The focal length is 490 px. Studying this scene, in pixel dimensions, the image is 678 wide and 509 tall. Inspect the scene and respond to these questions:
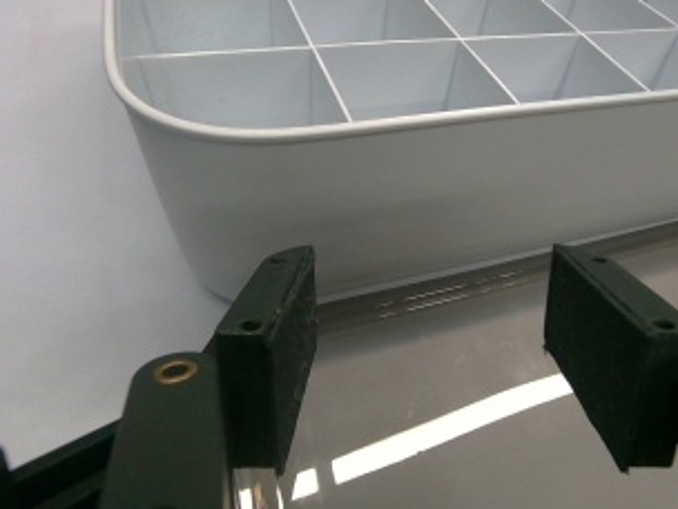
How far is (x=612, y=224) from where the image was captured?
0.627 feet

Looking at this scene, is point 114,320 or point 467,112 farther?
point 114,320

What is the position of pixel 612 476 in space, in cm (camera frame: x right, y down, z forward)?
(8.3, 6.7, 13.9)

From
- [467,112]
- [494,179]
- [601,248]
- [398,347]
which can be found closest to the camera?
[467,112]

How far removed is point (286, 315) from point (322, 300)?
0.306ft

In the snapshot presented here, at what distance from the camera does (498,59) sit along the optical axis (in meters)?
0.204

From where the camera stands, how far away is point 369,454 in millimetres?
141

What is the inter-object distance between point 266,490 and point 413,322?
72mm

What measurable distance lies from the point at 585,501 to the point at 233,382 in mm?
120

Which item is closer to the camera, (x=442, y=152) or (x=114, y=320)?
(x=442, y=152)

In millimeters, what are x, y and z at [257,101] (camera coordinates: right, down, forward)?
(-30, -58, 187)

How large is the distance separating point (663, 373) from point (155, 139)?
0.365ft

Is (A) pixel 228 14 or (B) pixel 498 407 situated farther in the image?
(A) pixel 228 14

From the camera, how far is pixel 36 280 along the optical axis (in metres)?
0.176

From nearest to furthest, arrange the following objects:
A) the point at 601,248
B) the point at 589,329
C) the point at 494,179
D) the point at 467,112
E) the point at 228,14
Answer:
the point at 589,329 → the point at 467,112 → the point at 494,179 → the point at 601,248 → the point at 228,14

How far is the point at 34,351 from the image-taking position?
6.22 inches

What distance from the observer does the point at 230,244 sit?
0.462ft

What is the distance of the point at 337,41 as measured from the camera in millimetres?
260

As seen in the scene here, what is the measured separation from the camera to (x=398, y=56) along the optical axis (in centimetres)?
19.0

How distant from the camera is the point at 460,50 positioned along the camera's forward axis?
0.190 m

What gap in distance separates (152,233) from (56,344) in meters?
0.051

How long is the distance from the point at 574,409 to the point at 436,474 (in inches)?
2.07

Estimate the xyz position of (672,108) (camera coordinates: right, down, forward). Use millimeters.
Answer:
(103, -45, 140)
